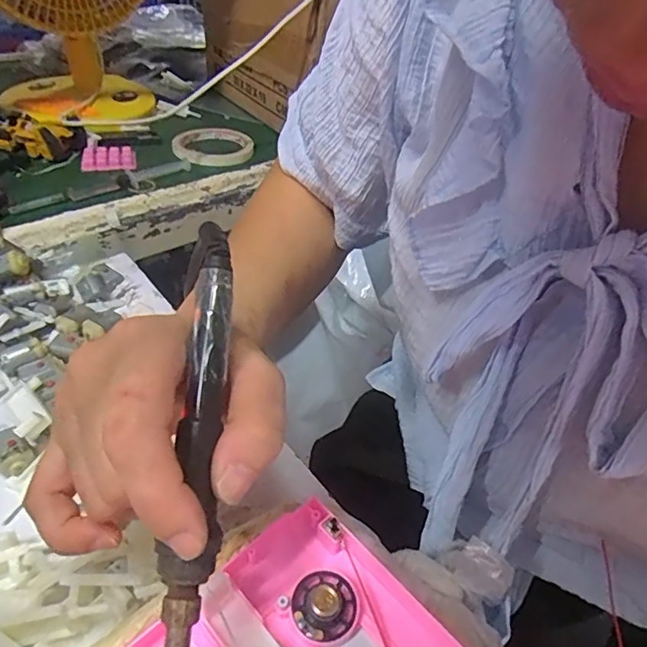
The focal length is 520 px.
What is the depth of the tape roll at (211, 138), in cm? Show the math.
Edges: (171, 147), (254, 147)
Actual size ≈ 10.6 cm
Apparent size = 254 - 171 = 83 px
Distance from the camera = focal length · actual size / apparent size = 520 · 10.6 / 83 = 66.4 cm
